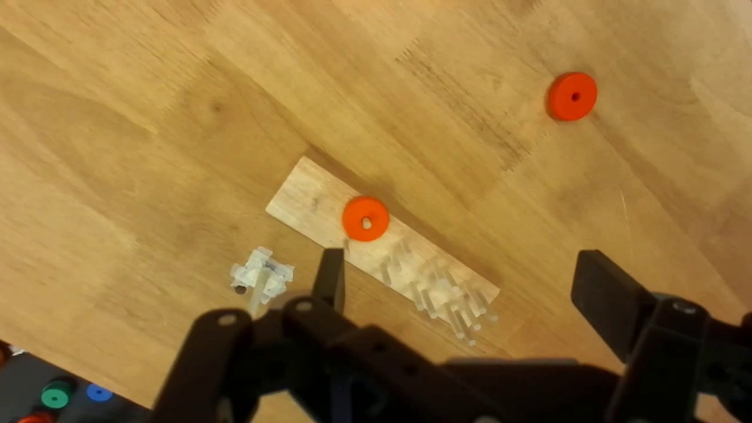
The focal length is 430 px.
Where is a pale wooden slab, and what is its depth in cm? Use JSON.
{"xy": [312, 197], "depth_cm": 32.9}
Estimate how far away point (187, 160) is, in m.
0.316
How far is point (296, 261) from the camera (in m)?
0.358
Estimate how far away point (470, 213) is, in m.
0.367
